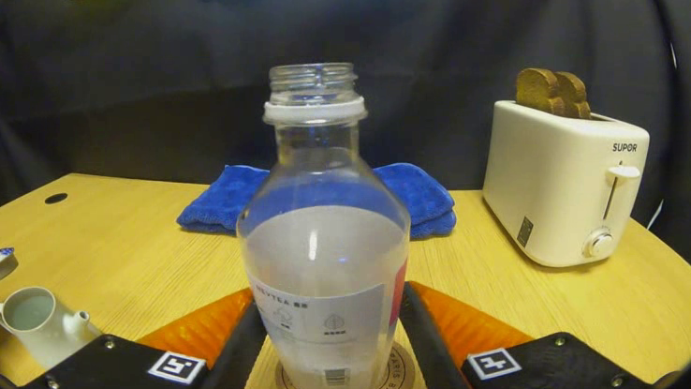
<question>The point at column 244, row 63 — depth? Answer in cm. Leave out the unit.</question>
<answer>38</answer>
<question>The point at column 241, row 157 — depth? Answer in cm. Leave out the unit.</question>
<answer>46</answer>
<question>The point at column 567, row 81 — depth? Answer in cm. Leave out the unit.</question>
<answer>21</answer>
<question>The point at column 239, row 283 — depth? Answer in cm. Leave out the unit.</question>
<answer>25</answer>
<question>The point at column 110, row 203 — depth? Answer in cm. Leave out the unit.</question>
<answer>40</answer>
